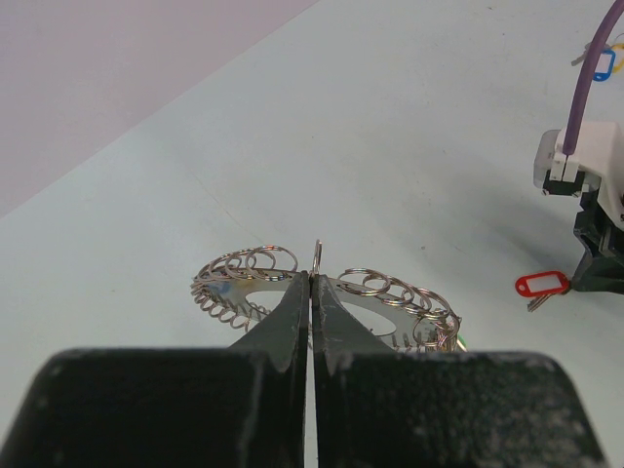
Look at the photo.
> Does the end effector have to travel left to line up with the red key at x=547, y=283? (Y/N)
N
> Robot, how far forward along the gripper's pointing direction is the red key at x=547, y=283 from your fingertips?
Looks like 0.125 metres.
